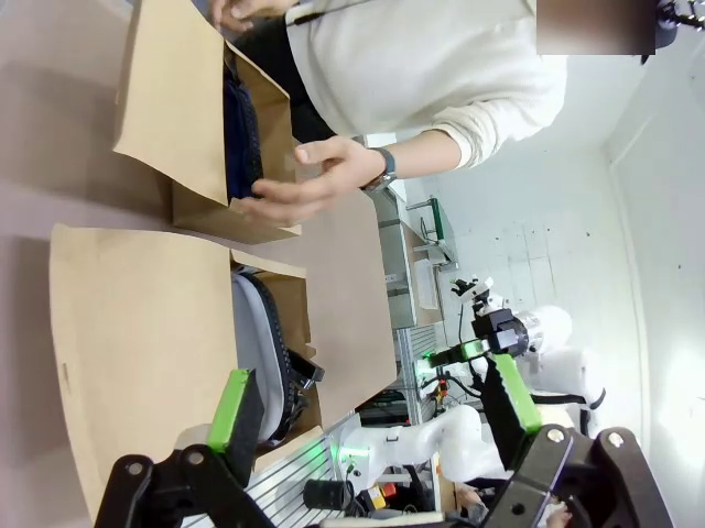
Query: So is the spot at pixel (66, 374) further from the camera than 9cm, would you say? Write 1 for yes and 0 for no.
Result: 1
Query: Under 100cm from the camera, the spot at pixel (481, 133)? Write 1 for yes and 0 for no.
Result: 1
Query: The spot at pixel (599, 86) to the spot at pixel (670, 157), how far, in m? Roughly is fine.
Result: They're about 0.80m apart.
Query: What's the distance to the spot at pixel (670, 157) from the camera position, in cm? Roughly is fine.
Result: It's about 228cm away.
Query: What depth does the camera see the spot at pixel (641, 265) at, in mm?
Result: Maybe 2942mm.
